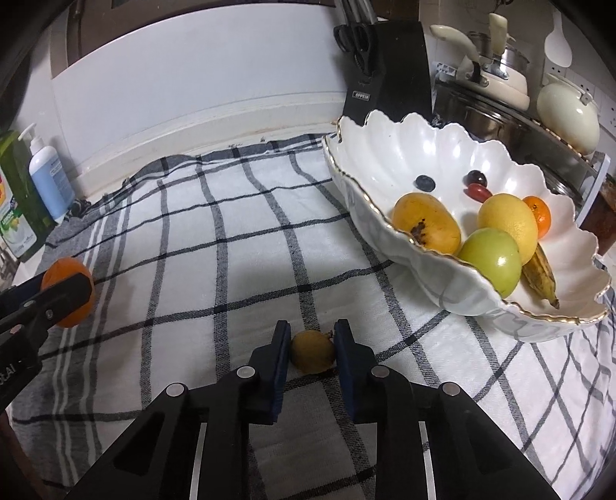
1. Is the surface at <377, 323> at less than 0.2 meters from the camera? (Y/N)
Y
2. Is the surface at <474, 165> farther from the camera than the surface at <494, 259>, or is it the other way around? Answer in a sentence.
Comparing how far the surface at <474, 165> and the surface at <494, 259> are from the camera, the farther is the surface at <474, 165>.
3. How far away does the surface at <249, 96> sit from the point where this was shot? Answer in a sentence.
In this image, the depth of the surface at <249, 96> is roughly 0.315 meters.
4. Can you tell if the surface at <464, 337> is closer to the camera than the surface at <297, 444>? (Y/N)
N
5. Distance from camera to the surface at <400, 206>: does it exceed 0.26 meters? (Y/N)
N
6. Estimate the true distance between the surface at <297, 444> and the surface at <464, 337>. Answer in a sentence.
As the crow flies, the surface at <297, 444> to the surface at <464, 337> is 0.118 meters.
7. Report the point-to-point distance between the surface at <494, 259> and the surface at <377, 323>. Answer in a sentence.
The Euclidean distance from the surface at <494, 259> to the surface at <377, 323> measures 0.082 meters.
